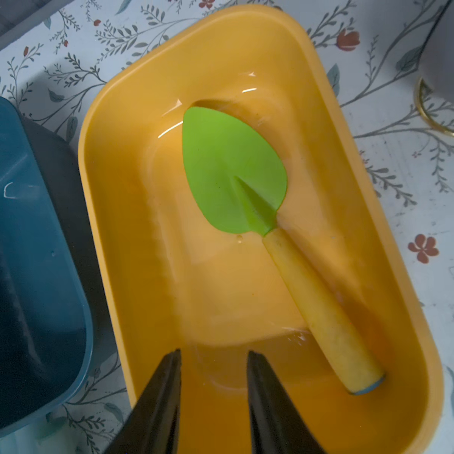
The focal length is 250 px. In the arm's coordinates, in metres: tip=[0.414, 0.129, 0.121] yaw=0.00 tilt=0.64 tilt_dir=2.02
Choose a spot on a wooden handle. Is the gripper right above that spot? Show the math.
Wooden handle: pixel (359, 372)
Spot straight below the gripper: (260, 309)
Gap right in the picture ≈ 0.060 m
Gap up in the picture ≈ -0.020 m
Picture right, in the arm's axes = (cos(yaw), sin(yaw)) = (cos(0.00), sin(0.00)) = (1.000, 0.000)
Picture up, in the arm's axes = (-sin(yaw), cos(yaw)) = (0.000, 1.000)
Move = gap right × picture right + gap up × picture up = 0.060 × (1.000, 0.000) + (-0.020) × (0.000, 1.000) = (0.060, -0.020) m
Target = tip + move = (0.414, 0.129) + (0.060, -0.020) = (0.474, 0.109) m
Distance to move = √(0.060² + (-0.020)²) = 0.063 m
Lined up (within 0.02 m)? 0.063 ≥ 0.02, so no
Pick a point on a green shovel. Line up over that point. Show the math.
Green shovel: pixel (233, 166)
Spot straight below the gripper: (260, 309)
Gap right in the picture ≈ -0.017 m
Gap up in the picture ≈ 0.102 m
Picture right, in the arm's axes = (cos(yaw), sin(yaw)) = (cos(0.00), sin(0.00)) = (1.000, 0.000)
Picture up, in the arm's axes = (-sin(yaw), cos(yaw)) = (0.000, 1.000)
Move = gap right × picture right + gap up × picture up = -0.017 × (1.000, 0.000) + 0.102 × (0.000, 1.000) = (-0.017, 0.102) m
Target = tip + move = (0.414, 0.129) + (-0.017, 0.102) = (0.397, 0.231) m
Distance to move = √((-0.017)² + 0.102²) = 0.103 m
Already lined up (within 0.02 m)? 0.103 ≥ 0.02, so no
